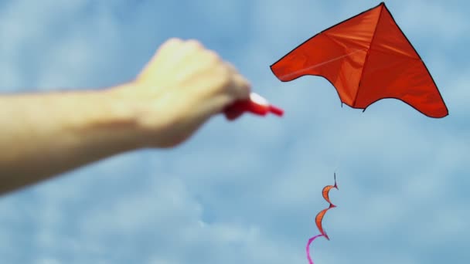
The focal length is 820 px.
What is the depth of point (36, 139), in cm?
62.1
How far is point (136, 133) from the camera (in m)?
0.683
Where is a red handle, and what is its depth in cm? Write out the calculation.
Pixel: (252, 107)
Endpoints: (225, 110), (281, 109)
Size in pixels = sqrt((281 - 225)**2 + (110 - 109)**2) = 56 px
Actual size ~ 5.5 cm
Distance = focal length * actual size / size in pixels = 820 * 5.5 / 56 = 80.5 cm
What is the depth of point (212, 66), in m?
0.742
